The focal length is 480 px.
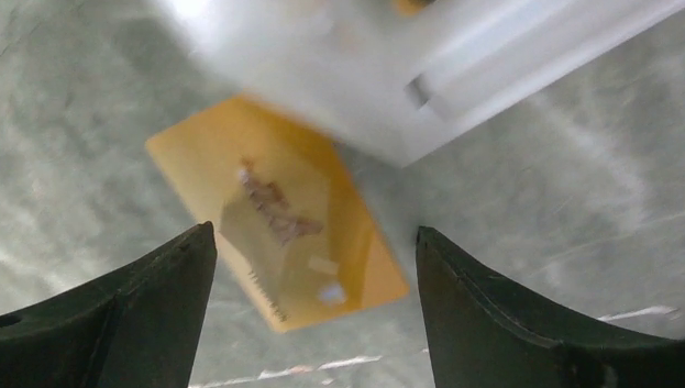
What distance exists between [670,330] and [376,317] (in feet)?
0.32

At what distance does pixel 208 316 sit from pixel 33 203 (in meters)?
0.07

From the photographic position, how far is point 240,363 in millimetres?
191

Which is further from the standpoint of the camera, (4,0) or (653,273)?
(653,273)

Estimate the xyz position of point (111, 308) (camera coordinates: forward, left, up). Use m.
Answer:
(0.083, 0.041, -0.020)

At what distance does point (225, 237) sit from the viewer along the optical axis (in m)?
0.16

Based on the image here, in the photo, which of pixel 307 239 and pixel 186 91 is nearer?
pixel 186 91

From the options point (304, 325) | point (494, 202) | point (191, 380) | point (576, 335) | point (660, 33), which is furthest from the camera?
point (191, 380)

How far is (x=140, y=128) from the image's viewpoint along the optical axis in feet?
0.47

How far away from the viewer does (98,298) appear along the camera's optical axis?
87 mm

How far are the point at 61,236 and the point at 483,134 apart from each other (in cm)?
14.8

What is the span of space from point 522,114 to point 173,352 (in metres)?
0.11

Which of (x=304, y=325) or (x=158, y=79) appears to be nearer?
(x=158, y=79)

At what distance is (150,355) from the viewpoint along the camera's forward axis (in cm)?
9.8

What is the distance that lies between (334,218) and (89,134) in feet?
0.27

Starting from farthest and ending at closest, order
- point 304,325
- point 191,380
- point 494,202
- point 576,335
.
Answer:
point 191,380
point 304,325
point 494,202
point 576,335

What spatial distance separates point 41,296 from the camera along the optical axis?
0.18 meters

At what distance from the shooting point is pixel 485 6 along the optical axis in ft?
0.26

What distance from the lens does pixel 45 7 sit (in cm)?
12.8

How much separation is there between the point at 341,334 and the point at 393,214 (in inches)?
2.18

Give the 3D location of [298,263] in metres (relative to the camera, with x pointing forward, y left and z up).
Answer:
(0.163, 0.015, -0.023)

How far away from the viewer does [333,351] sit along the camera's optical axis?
0.599 ft

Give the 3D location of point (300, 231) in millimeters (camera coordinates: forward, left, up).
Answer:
(157, 14, -12)
